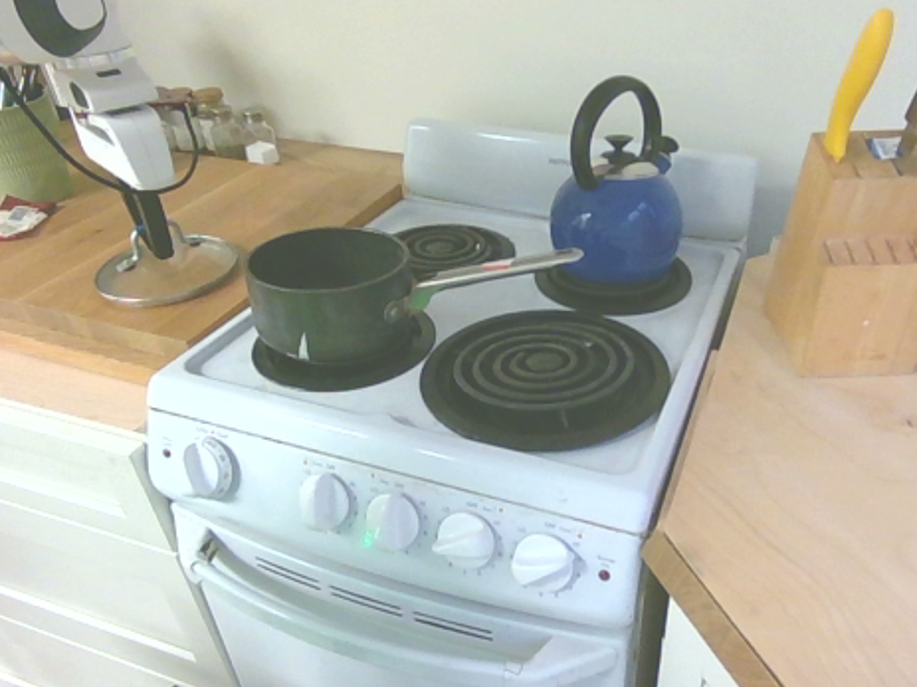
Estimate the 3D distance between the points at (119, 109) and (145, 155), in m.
0.05
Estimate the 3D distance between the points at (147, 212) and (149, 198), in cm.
1.6
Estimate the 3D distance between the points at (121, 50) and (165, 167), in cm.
12.1
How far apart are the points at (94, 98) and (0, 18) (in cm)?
9.6
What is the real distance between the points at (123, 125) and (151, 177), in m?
0.05
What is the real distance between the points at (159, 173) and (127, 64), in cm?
11.1
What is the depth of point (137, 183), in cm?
75.2
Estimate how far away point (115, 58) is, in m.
0.75
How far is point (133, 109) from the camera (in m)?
0.74
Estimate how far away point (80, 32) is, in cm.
67.0
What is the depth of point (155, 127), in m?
0.74
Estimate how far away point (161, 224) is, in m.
0.84
